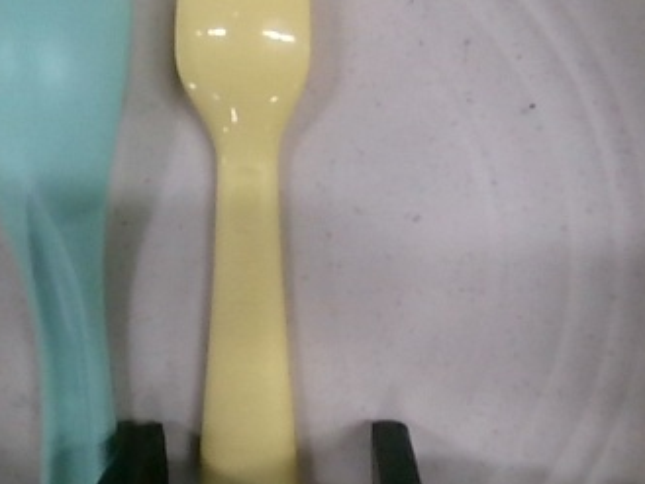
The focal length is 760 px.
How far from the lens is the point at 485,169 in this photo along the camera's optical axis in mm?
156

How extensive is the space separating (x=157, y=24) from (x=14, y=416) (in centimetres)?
8.7

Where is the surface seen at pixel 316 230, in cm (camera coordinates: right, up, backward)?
(-0.1, 0.3, -15.8)

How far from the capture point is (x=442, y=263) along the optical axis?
15.8cm

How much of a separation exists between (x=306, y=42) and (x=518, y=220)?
56mm

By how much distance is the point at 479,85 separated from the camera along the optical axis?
0.155 metres

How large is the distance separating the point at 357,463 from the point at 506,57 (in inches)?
3.52

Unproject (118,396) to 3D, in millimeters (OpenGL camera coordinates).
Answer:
(-43, -32, -160)

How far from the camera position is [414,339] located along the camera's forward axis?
0.523ft

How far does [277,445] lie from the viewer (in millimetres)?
153

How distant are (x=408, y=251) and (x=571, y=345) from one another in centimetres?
3.8

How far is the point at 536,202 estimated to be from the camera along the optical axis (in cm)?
15.6

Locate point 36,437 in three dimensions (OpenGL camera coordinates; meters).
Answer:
(-0.060, -0.041, -0.161)

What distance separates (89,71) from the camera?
14.1 cm

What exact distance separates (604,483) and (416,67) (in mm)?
91

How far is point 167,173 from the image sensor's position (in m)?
0.156

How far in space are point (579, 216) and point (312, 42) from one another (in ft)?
0.214

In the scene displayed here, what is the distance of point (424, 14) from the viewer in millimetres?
153
